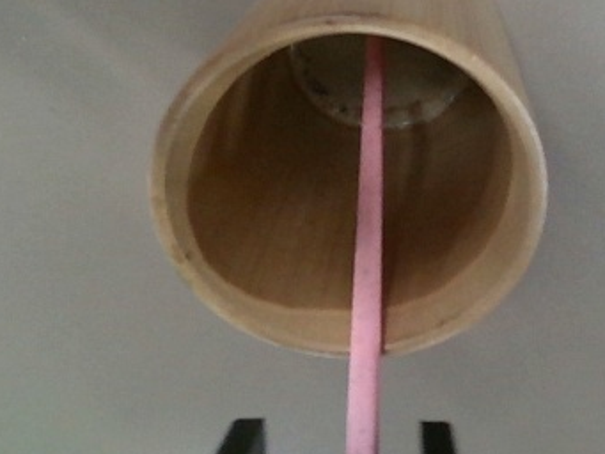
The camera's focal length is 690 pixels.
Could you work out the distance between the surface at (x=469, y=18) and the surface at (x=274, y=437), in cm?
27.3 cm

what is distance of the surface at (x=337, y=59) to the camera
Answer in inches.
9.3 in

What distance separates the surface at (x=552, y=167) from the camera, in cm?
25.7 cm

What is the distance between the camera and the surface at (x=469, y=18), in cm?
13.9 cm

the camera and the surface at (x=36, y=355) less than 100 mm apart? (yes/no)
no

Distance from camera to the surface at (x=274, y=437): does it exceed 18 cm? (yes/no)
yes

